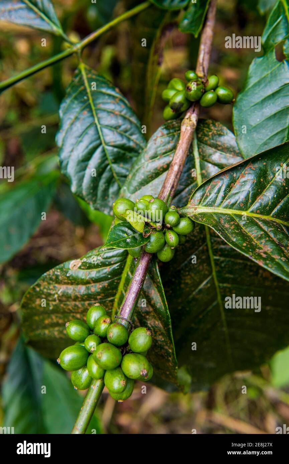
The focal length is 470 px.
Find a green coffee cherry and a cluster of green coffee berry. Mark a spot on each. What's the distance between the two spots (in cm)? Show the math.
Green coffee cherry: at (73, 358), depth: about 20.6 cm
Cluster of green coffee berry: at (106, 354), depth: about 19.4 cm
Gap across the image: about 1.6 cm
Depth gap = 20.6 - 19.4 = 1.2 cm
Total distance = sqrt(gap across the image^2 + depth gap^2) = sqrt(1.6^2 + 1.2^2) = 2.0 cm
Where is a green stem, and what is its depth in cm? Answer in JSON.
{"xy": [88, 407], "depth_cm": 19.9}
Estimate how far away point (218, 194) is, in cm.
23.4
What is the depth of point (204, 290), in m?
0.287
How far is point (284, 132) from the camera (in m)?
0.252
